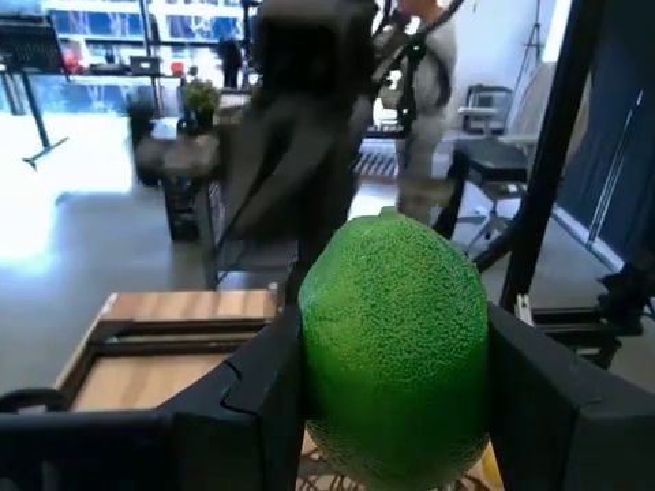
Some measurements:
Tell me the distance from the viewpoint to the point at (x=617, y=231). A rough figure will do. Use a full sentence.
The point at (x=617, y=231) appears at a camera distance of 2.9 m.
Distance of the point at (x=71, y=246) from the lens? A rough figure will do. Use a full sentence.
The point at (x=71, y=246) has a depth from the camera of 2.9 m.
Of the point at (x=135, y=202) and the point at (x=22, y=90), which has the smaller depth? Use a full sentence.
Comparing the point at (x=135, y=202) with the point at (x=22, y=90), the nearer to the camera is the point at (x=135, y=202).
